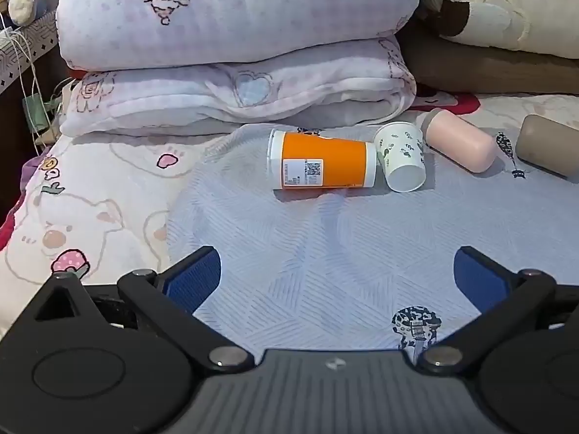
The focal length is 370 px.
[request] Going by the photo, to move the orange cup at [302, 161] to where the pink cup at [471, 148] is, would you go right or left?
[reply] right
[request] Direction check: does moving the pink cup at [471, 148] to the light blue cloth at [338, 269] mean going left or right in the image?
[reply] left
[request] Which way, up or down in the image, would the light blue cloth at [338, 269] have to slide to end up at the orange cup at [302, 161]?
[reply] up
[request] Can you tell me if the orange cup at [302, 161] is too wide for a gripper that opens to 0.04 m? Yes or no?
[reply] yes
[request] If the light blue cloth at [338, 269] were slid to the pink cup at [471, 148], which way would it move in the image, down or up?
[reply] up
